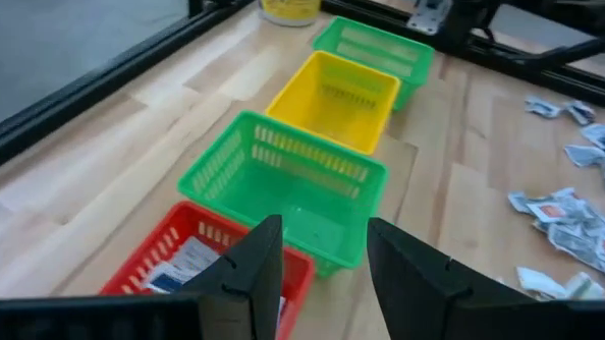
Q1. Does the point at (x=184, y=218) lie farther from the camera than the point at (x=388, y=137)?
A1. no

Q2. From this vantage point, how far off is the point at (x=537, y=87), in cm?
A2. 56.4

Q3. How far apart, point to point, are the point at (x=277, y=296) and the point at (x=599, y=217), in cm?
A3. 44.3

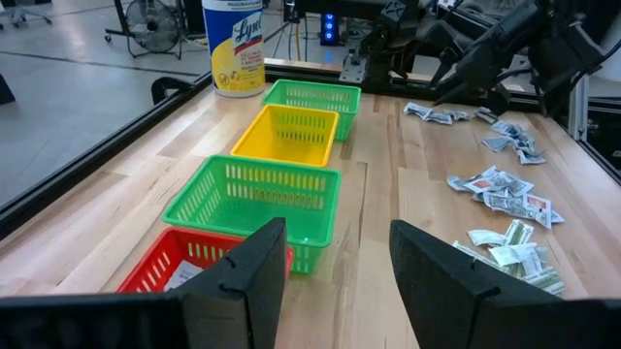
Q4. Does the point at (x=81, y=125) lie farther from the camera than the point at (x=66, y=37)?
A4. no

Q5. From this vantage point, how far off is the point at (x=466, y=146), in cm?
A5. 52.1

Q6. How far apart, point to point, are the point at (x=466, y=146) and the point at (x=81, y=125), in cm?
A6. 267.3

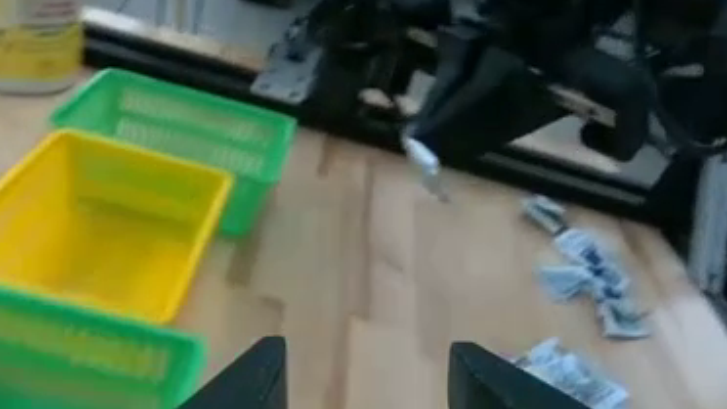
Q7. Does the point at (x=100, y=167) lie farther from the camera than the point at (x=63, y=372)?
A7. yes

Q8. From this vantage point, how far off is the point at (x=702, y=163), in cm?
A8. 64.6

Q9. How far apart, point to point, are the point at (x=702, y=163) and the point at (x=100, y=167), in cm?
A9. 55.8

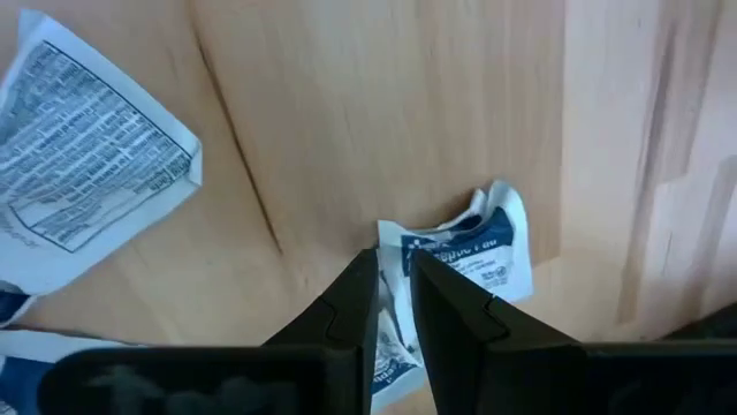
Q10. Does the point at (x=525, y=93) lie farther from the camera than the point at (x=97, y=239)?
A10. yes

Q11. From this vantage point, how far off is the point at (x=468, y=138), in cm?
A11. 10.9

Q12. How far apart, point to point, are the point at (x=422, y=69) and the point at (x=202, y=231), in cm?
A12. 7.1

